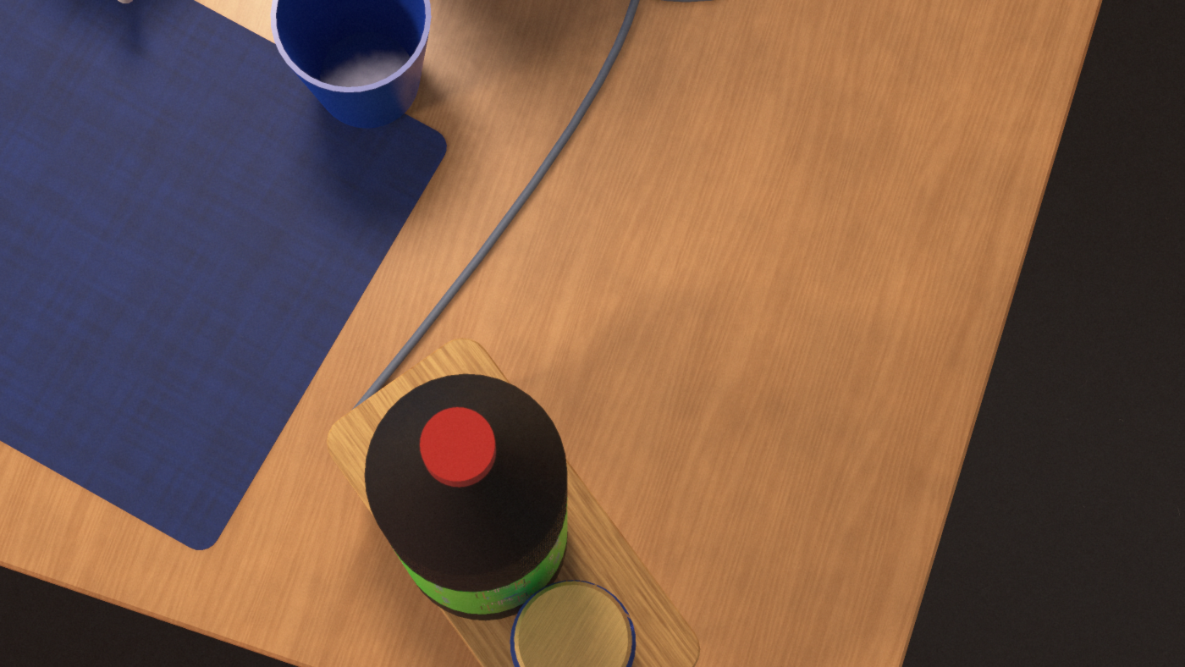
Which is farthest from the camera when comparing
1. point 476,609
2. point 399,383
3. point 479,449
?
point 399,383

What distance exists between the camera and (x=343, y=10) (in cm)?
133.3

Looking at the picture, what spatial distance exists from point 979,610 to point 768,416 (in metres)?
0.97

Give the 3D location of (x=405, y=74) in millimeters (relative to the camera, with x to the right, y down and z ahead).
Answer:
(-103, -143, 1256)

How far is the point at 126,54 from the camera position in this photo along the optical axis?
1364 millimetres

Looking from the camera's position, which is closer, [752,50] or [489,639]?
[489,639]

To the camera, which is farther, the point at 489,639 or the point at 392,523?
the point at 489,639

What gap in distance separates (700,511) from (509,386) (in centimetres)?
34.1

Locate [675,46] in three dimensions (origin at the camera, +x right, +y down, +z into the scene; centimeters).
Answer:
(5.0, -17.2, 137.0)

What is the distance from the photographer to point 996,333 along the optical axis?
1.33m

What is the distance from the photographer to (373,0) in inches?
52.16

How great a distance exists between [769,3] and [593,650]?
0.46 m

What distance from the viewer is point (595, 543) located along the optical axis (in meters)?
1.22

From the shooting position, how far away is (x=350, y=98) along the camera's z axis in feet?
4.15

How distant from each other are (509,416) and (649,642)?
0.926ft

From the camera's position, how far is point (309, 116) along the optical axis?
1.36 meters

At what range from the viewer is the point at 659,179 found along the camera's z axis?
1353mm

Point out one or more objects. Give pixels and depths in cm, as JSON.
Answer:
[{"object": "cup", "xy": [355, 53], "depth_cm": 136.2}]
